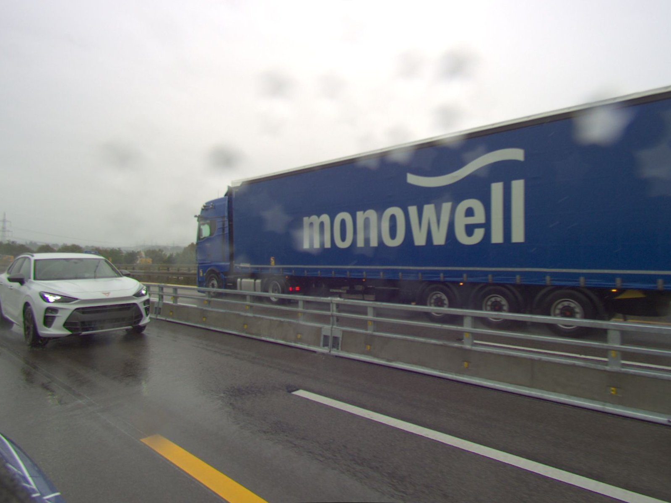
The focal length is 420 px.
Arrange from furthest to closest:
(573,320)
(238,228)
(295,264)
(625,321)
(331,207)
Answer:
1. (238,228)
2. (295,264)
3. (331,207)
4. (573,320)
5. (625,321)

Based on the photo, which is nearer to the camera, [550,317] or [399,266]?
[550,317]

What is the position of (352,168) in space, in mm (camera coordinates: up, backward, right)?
(2052, -10624, 439)

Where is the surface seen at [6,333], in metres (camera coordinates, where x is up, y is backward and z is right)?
(-1.50, -8.05, -6.15)

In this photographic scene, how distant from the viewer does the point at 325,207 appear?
37.0 feet

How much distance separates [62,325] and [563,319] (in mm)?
8183

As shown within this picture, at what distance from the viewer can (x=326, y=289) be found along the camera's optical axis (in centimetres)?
1146

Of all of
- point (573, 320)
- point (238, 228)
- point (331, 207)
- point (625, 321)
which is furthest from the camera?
point (238, 228)

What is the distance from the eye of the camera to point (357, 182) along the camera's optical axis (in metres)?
10.5

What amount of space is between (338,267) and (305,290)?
1624 mm

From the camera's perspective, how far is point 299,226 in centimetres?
1181

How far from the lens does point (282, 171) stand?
1259 centimetres

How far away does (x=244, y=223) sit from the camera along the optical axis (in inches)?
555

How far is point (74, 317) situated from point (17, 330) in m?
0.97

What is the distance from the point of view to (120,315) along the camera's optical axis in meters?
8.78

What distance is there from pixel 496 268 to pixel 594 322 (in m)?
4.28

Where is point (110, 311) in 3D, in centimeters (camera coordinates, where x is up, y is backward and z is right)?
(-115, -848, -446)

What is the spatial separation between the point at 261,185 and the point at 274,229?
1453 millimetres

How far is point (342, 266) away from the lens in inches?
431

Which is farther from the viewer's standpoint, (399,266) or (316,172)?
(316,172)

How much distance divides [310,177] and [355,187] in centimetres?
173

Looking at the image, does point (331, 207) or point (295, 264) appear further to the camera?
point (295, 264)

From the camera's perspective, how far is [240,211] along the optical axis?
14388 millimetres
